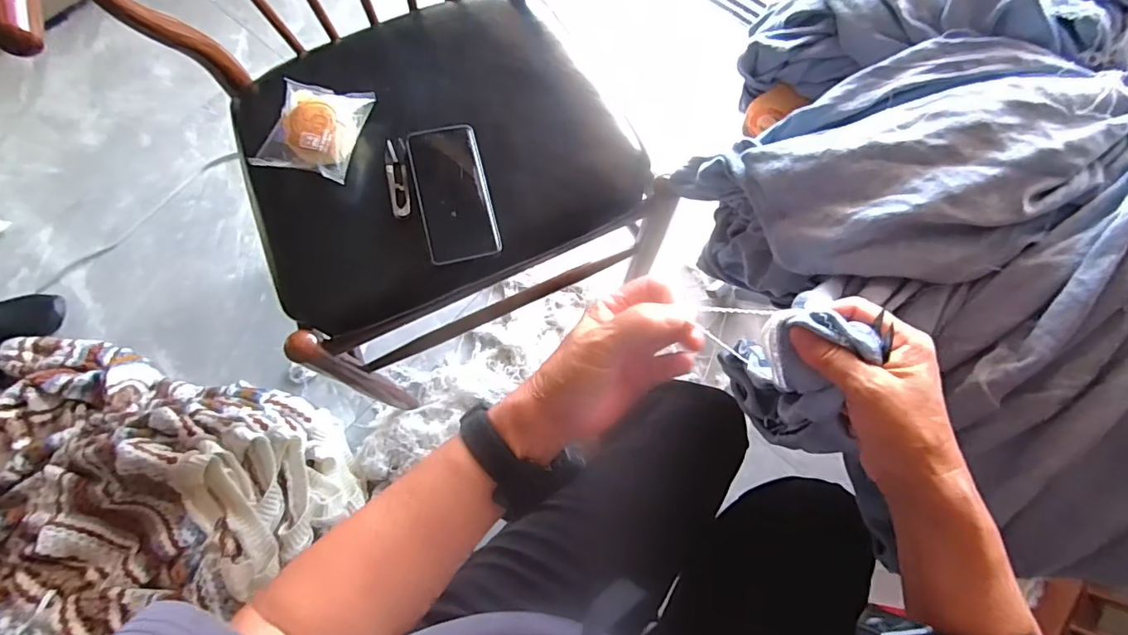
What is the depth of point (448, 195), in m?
0.574
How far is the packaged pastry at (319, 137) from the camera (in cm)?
57.5
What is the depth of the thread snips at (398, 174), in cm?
58.6
